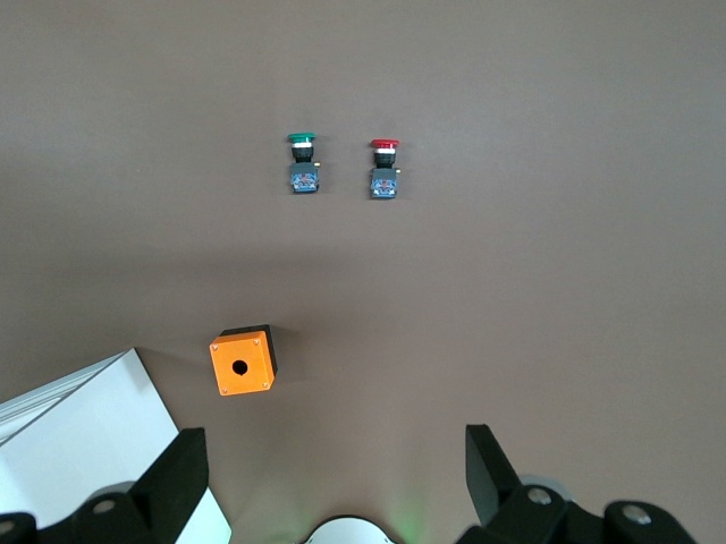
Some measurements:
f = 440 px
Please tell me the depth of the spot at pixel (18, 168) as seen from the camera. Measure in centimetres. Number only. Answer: 61.5
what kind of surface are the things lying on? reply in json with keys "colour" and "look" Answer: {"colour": "grey-brown", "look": "plain, smooth and flat"}
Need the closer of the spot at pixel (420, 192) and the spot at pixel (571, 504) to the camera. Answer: spot at pixel (571, 504)
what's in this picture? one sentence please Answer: a plain surface with a green-topped push button, a red-topped push button and an orange box with a hole in it, plus a white object at the lower left and black gripper fingers along the bottom edge.
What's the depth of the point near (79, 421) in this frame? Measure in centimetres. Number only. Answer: 50.4
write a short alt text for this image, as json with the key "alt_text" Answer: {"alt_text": "two push buttons, one green and one red, lying near an orange box with a hole on a plain grey-brown surface, with black gripper fingers at the bottom"}
